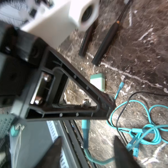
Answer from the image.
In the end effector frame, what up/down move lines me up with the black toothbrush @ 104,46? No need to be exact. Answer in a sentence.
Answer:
The black toothbrush @ 104,46 is 6 centimetres up.
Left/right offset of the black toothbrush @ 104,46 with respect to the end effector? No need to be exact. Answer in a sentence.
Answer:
I'd say 5 centimetres right.
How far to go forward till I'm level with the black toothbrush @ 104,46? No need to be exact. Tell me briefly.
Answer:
Roughly 25 centimetres.
